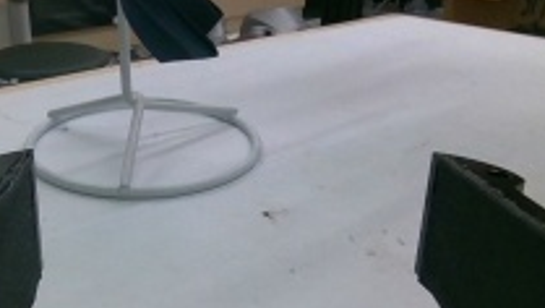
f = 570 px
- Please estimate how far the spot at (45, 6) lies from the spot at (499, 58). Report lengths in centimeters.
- 233.1 centimeters
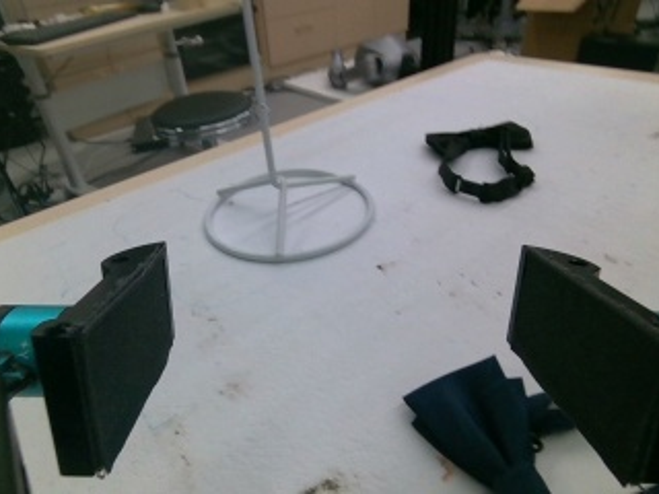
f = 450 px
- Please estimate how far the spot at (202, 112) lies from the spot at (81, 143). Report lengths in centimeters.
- 139.3 centimeters
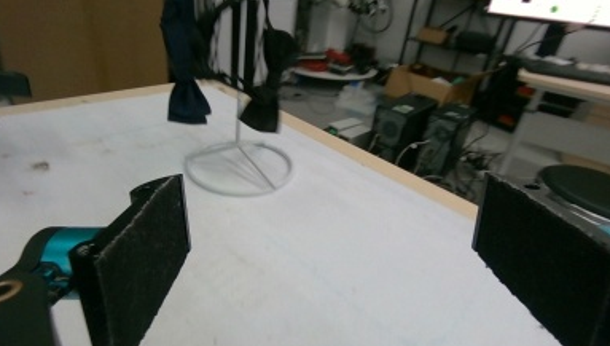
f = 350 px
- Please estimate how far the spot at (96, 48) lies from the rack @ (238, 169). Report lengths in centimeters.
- 175.6 centimeters
